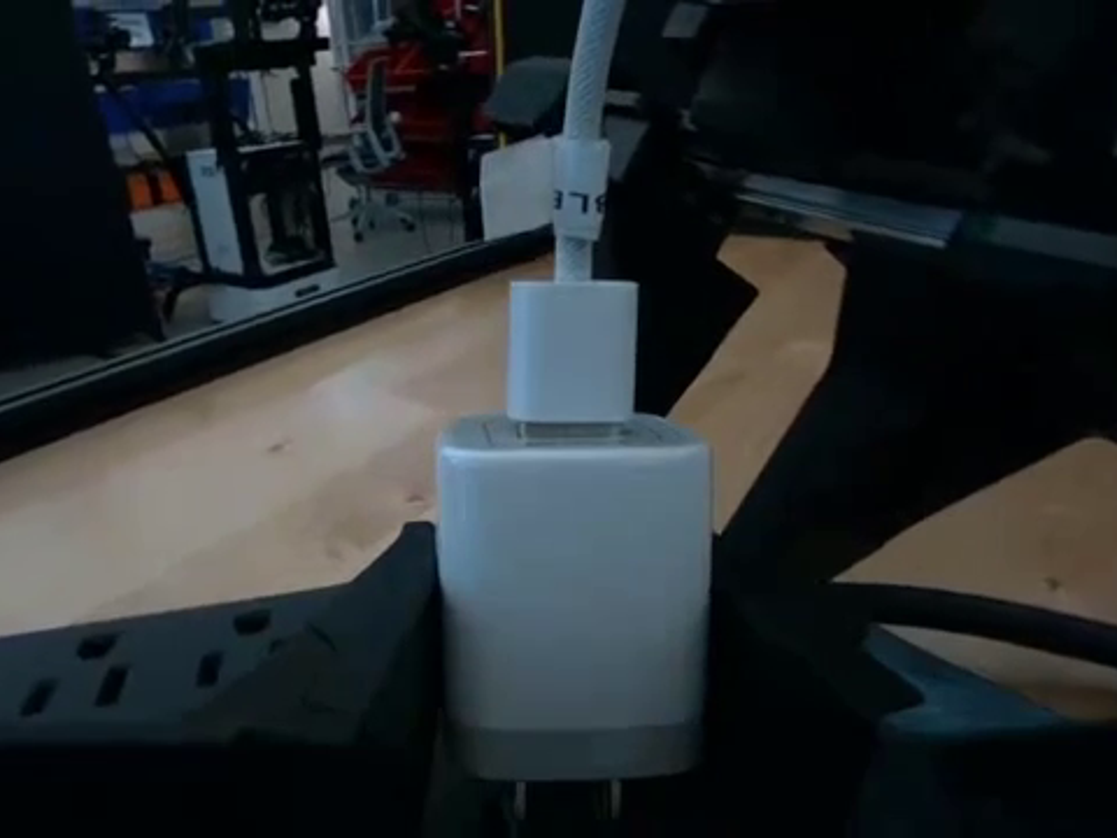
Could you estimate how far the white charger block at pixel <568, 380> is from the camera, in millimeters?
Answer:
88mm
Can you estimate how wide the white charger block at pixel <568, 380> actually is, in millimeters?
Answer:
15mm
